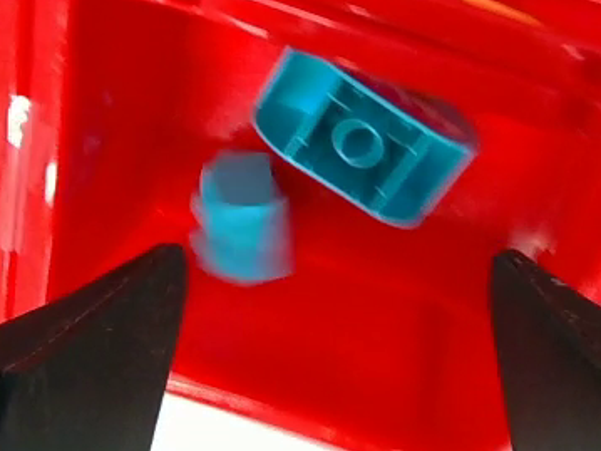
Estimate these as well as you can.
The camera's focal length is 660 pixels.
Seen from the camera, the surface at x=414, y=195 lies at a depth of 19.8 centimetres.
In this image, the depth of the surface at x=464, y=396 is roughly 21.1 centimetres.
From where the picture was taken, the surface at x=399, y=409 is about 20.2 centimetres away.
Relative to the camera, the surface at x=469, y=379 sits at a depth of 21.8 centimetres.
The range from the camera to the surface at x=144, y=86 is 20.4 centimetres.
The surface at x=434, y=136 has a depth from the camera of 17.8 centimetres.
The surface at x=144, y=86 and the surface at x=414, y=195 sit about 8.9 centimetres from each other.
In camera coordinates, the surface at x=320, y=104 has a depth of 18.4 centimetres.
